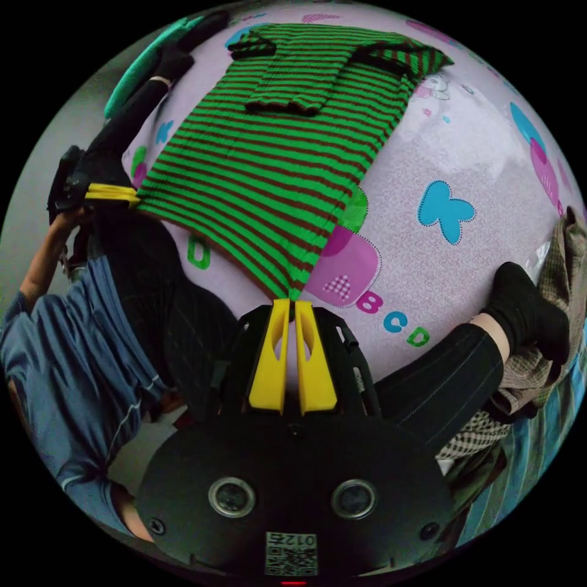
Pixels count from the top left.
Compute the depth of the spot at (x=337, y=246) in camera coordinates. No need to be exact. Approximately 22 cm
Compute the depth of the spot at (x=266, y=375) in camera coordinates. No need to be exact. Approximately 7 cm
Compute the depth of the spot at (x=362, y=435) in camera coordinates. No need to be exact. Approximately 4 cm
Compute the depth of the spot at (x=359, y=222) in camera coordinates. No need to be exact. Approximately 20 cm
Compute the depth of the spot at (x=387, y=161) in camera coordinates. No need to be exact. Approximately 15 cm
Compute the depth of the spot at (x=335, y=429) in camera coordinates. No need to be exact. Approximately 4 cm
